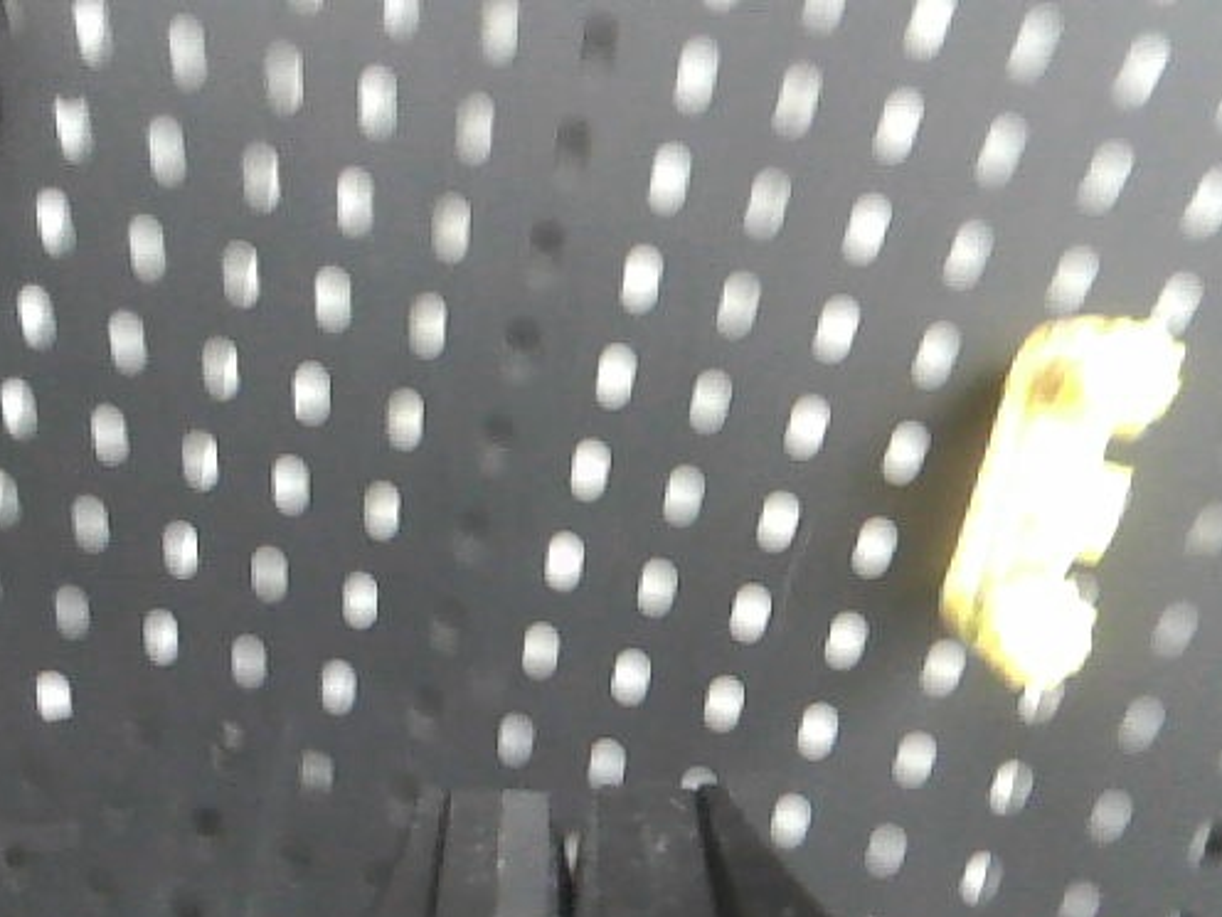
Would you mind estimating how wide the yellowish toggle near (1053, 506) is? Tell me briefly.
Something like 2.4 cm.
what length is the yellowish toggle near (1053, 506)
Tell me briefly.
It measures roughly 5.9 cm.
What depth would a depth sensor at the camera report for the yellowish toggle near (1053, 506)? Tell me briefly.
The camera is 18.9 cm from the yellowish toggle near (1053, 506).
